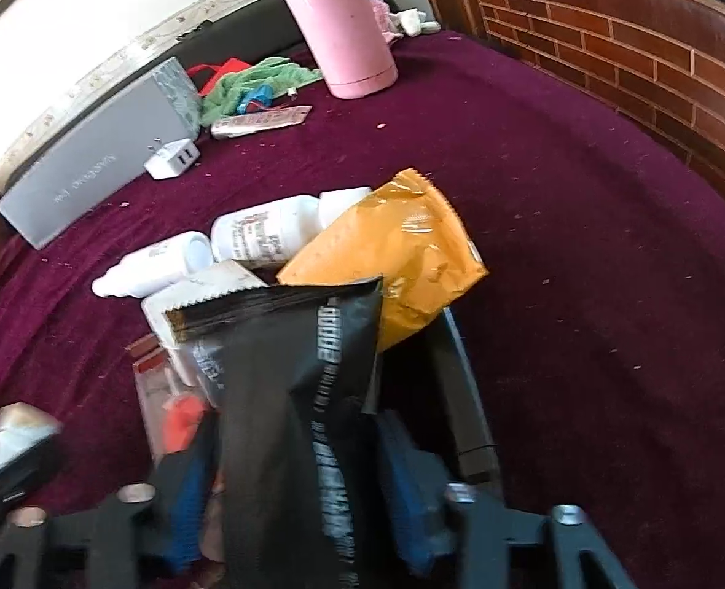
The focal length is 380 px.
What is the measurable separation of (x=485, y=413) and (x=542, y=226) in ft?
0.301

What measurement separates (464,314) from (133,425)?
158mm

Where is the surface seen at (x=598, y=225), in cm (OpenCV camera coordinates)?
(11.1, -3.3, 14.9)

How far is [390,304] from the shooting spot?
0.389 feet

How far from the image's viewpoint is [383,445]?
0.095 meters

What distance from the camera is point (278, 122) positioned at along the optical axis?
1.032ft

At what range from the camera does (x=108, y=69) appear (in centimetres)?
109.9

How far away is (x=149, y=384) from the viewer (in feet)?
0.517

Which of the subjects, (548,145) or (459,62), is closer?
(548,145)

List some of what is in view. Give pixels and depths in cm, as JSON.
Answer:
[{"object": "orange pouch", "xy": [413, 249], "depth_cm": 11.8}, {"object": "black foil sachet", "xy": [297, 415], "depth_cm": 8.8}]

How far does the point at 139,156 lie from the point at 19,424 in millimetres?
340

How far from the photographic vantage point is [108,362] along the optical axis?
184mm

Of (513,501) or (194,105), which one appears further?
(194,105)

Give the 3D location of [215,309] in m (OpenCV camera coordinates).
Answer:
(-0.041, 0.004, 0.100)

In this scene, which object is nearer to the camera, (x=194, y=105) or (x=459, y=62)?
(x=459, y=62)

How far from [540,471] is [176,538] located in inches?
3.99

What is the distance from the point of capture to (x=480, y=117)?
231 millimetres

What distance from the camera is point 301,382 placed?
91 millimetres
